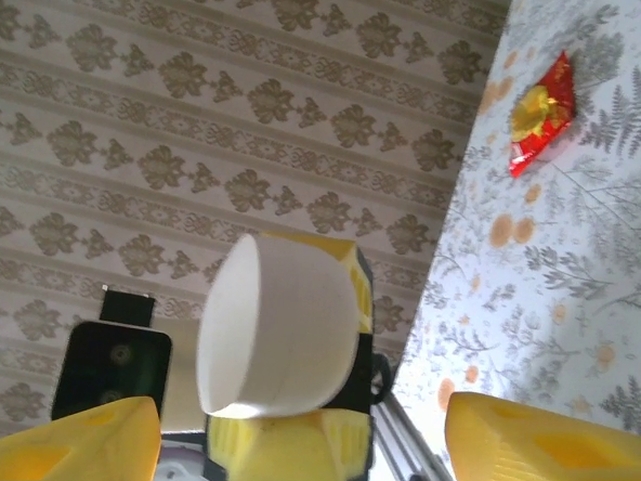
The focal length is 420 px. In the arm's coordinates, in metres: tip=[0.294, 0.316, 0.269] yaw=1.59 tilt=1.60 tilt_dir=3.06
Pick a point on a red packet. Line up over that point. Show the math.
Red packet: at (544, 114)
Where the gripper would land: right of the image
Offset right in the image ~ 0.130 m (measured in the arm's xy plane; from this camera angle, the point appears left of the landing spot)
Offset up in the image ~ 0.360 m
Image right, in the arm's axes = (cos(yaw), sin(yaw)) = (cos(1.59), sin(1.59)) = (-0.019, 1.000)
Image up, in the arm's axes = (-sin(yaw), cos(yaw)) = (-1.000, -0.019)
Move = offset right * image right + offset up * image up = 0.130 * (-0.019, 1.000) + 0.360 * (-1.000, -0.019) = (-0.362, 0.123) m
Target = tip + move = (0.294, 0.316) + (-0.362, 0.123) = (-0.068, 0.439) m
Length of the move = sqrt((-0.362)**2 + 0.123**2) = 0.382 m
Lined up to begin with (within 0.02 m)? 0.382 >= 0.02, so no
